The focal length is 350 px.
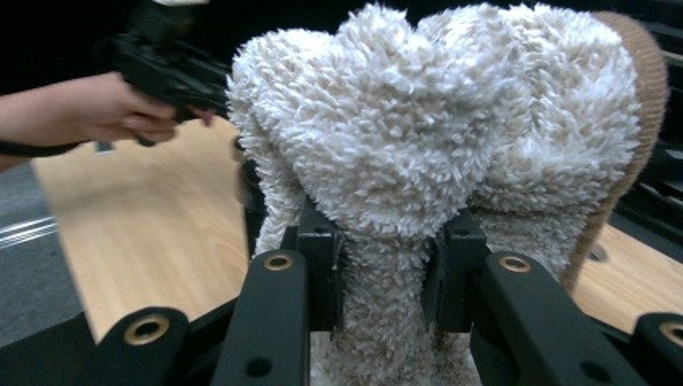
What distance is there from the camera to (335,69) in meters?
0.083

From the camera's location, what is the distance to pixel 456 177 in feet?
0.273

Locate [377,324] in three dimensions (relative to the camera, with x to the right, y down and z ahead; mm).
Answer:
(10, 36, 95)

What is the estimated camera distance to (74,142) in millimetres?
351

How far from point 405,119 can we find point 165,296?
12.84 inches

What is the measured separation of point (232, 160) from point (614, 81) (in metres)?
0.478

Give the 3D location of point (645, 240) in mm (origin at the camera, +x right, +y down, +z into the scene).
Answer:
(1300, 205, 1485)

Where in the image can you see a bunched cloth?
(435, 145)

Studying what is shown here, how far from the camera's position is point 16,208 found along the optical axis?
1.179 metres

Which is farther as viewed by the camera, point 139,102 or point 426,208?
point 139,102

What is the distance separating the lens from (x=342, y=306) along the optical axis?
0.089 m

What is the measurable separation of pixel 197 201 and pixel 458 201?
40.3 centimetres

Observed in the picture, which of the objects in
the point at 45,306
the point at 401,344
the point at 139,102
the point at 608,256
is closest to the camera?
the point at 401,344

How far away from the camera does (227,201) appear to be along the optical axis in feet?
1.444

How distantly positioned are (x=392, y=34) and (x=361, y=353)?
86 mm

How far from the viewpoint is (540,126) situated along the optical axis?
0.316ft

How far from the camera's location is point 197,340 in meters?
0.061

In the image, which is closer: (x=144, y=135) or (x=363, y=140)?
(x=363, y=140)
